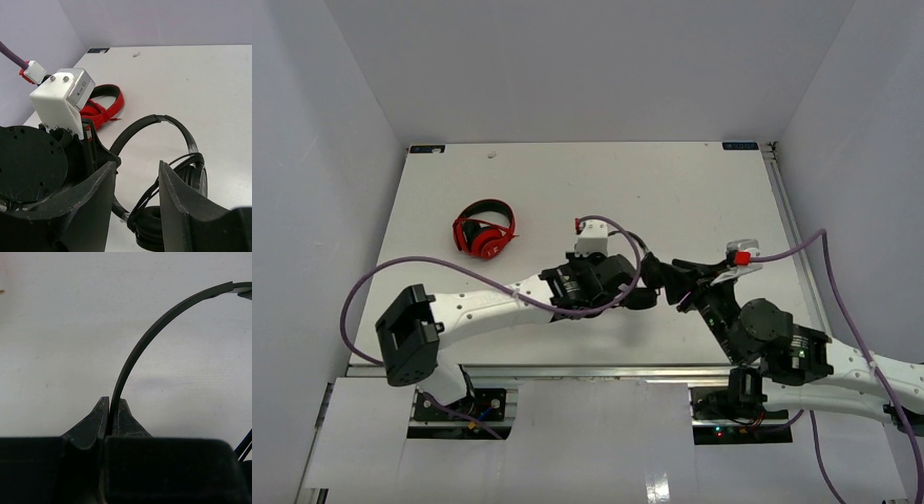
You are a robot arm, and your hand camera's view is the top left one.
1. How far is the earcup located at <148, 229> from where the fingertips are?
136 mm
